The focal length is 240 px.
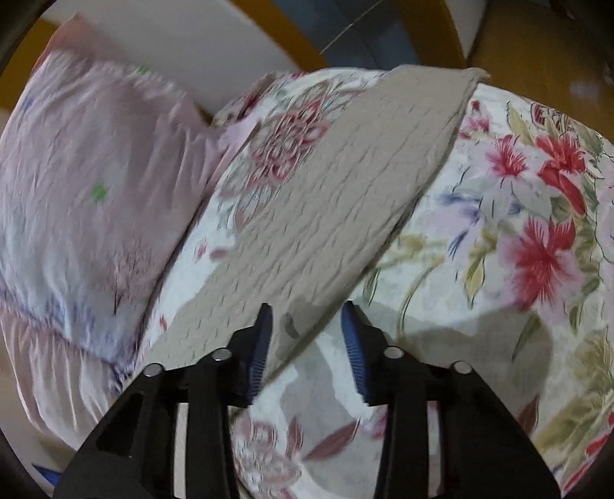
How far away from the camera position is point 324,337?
0.399ft

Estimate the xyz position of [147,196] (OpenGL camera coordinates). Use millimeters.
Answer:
(-191, 64, -232)

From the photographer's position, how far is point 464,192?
100 millimetres

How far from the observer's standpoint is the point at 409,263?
0.109 metres

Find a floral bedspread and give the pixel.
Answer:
[517,238]

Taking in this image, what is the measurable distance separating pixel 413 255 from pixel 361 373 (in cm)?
6.3

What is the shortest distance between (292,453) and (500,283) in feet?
0.476

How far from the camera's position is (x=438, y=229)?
10.4cm

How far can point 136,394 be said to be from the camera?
0.165 ft

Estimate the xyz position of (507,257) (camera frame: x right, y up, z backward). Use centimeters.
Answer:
(8.9, -0.3, -7.8)

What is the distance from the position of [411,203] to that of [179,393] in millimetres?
136

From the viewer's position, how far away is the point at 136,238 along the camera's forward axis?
24.2cm

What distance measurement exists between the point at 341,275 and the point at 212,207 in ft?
0.626

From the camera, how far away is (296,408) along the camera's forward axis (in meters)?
0.115

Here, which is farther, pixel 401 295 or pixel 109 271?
pixel 109 271

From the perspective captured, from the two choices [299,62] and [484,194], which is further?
[299,62]

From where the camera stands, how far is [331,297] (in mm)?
126

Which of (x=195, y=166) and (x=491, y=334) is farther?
(x=195, y=166)
